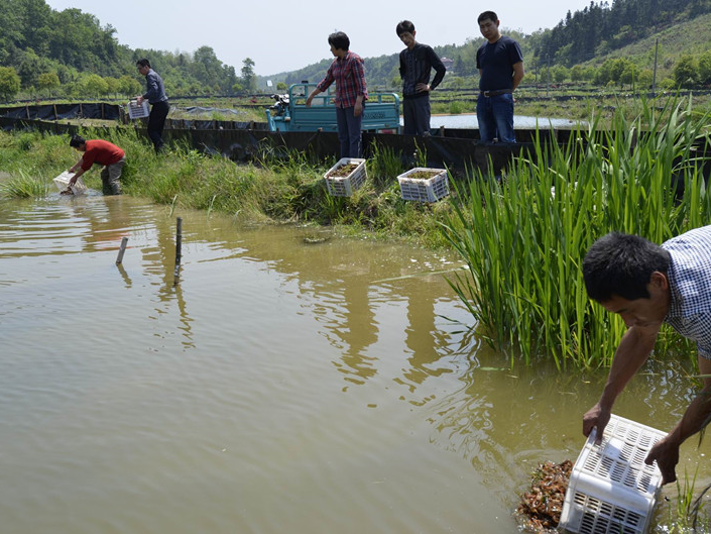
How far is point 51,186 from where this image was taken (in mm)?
11296

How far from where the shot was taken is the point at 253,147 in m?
9.66

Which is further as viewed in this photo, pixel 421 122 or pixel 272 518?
pixel 421 122

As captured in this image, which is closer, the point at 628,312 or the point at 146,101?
the point at 628,312

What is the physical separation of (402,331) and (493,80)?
3361 millimetres

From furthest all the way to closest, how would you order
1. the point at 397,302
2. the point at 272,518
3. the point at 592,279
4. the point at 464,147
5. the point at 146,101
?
the point at 146,101
the point at 464,147
the point at 397,302
the point at 272,518
the point at 592,279

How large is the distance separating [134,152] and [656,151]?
936 centimetres

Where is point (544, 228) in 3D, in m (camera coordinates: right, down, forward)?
(0.91, -0.19, 3.19)

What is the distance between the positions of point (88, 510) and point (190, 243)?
470cm

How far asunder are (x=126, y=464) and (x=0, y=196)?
9.31 metres

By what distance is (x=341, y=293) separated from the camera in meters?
5.10

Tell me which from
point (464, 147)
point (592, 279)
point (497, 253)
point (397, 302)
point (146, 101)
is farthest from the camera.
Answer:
point (146, 101)

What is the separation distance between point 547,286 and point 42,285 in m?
4.34

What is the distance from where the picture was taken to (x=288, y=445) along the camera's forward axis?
9.59ft

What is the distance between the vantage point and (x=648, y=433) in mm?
2313

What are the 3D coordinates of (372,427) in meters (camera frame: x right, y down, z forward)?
(0.08, 0.74, 3.05)

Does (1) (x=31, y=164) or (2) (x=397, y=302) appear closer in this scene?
(2) (x=397, y=302)

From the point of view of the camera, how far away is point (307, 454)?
2.85 meters

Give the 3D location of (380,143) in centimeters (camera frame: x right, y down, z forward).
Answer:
(30, -147, 789)

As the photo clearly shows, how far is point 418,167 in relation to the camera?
7355 mm

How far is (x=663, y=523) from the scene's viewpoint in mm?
2230

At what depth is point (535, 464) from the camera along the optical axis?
269 centimetres

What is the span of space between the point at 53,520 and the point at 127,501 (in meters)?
0.26
